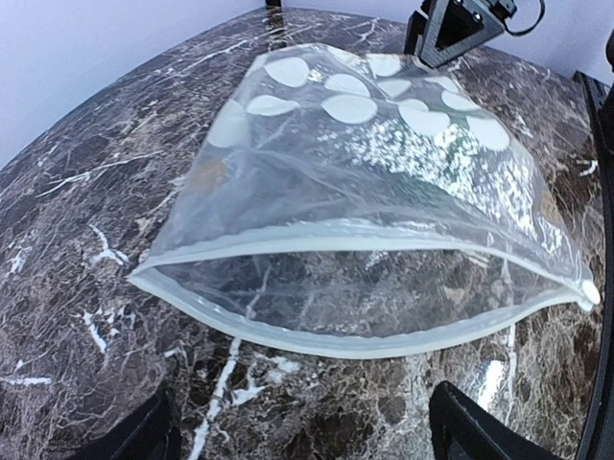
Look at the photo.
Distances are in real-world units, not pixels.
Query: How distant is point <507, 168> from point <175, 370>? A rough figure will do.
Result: About 0.23 m apart.
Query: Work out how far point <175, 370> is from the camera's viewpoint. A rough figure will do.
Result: Point <175, 370> sits about 0.18 m away.
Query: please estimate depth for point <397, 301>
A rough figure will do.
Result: Close to 0.20 m.
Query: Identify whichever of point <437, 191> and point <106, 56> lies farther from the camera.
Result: Point <106, 56> lies farther out.
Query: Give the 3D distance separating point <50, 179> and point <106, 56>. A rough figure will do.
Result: I'd say 0.29 m.
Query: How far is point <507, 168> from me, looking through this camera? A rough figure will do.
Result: I'd say 0.16 m.
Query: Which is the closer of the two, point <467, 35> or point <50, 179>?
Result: Point <467, 35> sits closer.
